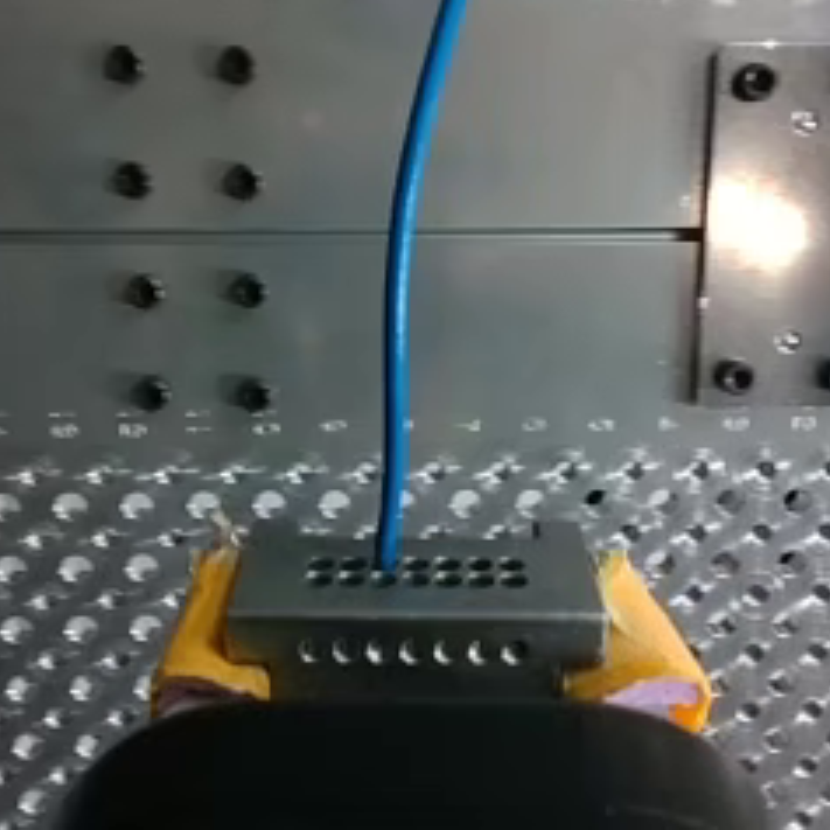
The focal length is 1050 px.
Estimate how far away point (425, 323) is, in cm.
30.7
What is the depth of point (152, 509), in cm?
32.0
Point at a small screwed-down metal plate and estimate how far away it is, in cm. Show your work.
Location: (800, 96)
Opposite edges: (784, 406), (808, 46)
Size in pixels = √((808 - 784)² + (406 - 46)²) = 361 px
Actual size ≈ 9.9 cm
Distance = focal length × actual size / size in pixels = 1050 × 9.9 / 361 = 28.8 cm
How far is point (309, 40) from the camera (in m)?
0.287
